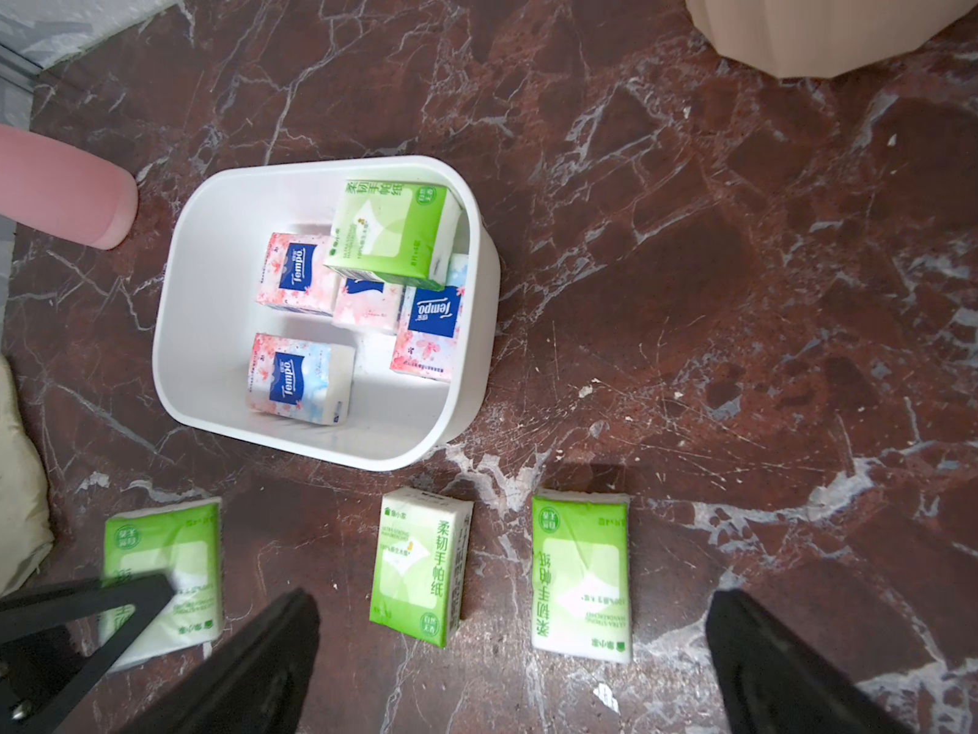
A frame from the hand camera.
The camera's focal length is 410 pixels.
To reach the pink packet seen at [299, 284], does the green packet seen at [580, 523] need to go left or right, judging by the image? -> left
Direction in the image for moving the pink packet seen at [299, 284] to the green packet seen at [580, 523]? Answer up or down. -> down
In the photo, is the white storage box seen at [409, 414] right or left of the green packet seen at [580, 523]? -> left
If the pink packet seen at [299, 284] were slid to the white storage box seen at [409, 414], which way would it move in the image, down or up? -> down
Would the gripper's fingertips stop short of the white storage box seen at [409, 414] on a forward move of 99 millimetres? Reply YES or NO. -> YES
